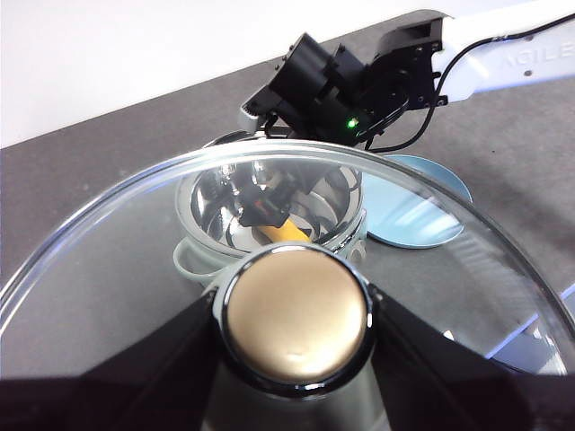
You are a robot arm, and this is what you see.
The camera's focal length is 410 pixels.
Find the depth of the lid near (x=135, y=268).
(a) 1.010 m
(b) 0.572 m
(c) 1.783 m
(b)

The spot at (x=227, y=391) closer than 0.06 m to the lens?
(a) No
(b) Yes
(a)

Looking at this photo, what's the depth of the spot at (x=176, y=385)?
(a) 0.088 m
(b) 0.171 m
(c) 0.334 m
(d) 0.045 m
(a)

